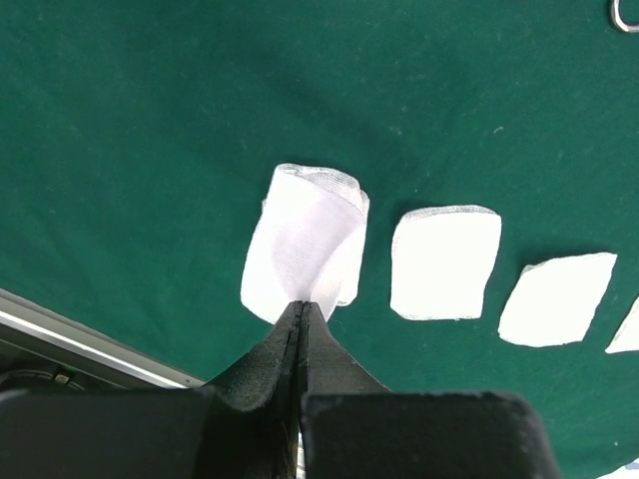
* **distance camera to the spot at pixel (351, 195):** 176 mm
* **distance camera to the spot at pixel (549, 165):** 172 mm
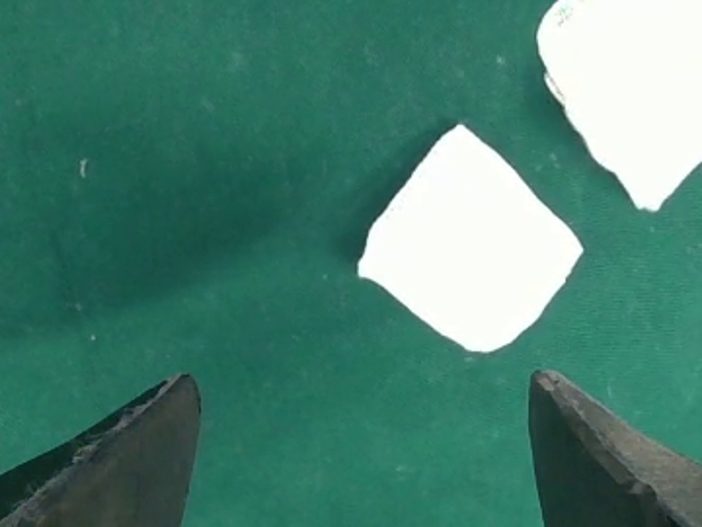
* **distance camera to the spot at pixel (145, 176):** 180 mm
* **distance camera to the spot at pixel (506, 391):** 246 mm
